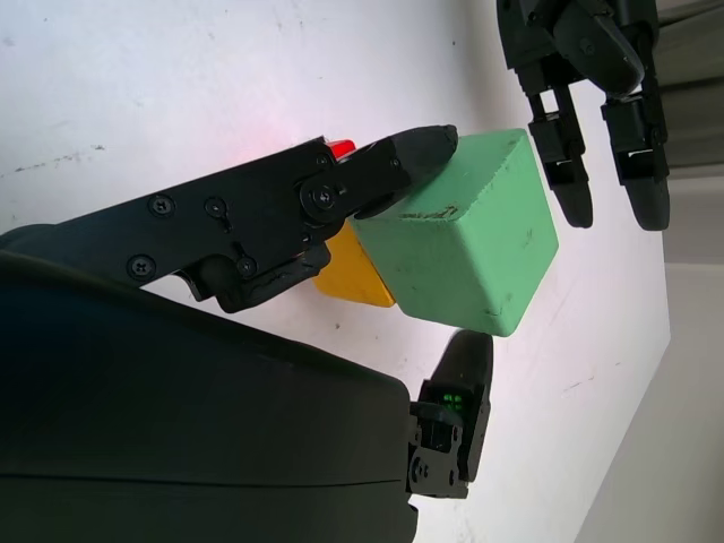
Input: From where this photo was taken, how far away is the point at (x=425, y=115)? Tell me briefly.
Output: It's 32.7 cm away.
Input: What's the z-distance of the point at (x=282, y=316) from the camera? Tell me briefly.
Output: It's roughly 25.9 cm from the lens.
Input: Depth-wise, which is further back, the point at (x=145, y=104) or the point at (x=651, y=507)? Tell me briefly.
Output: The point at (x=651, y=507) lies farther out.
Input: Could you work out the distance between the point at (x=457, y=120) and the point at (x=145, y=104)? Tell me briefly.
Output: Roughly 23.5 cm.
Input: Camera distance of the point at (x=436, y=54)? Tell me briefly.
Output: I'd estimate 32.9 cm.
